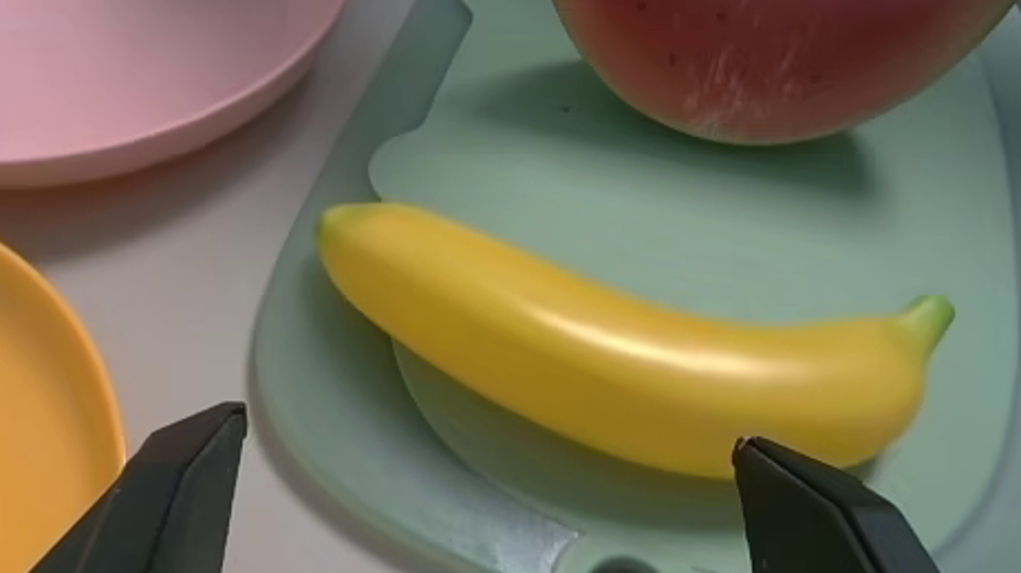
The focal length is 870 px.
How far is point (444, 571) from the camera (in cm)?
20.2
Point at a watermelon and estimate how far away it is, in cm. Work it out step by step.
Position in the image: (748, 27)
Endpoints: (555, 4), (969, 51)
Span in pixels = √((969 − 555)² + (51 − 4)²) = 417 px
Actual span ≈ 12.2 cm
Distance = focal length × actual span / span in pixels = 870 × 12.2 / 417 = 25.5 cm
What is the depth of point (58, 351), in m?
0.210
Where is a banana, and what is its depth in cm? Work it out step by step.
Position in the image: (653, 384)
Endpoints: (355, 307), (920, 404)
Span in pixels = √((920 − 355)² + (404 − 307)²) = 573 px
Actual span ≈ 13.8 cm
Distance = focal length × actual span / span in pixels = 870 × 13.8 / 573 = 21.0 cm
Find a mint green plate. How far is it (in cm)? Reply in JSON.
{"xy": [484, 124], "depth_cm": 28.3}
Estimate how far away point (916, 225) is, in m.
0.268
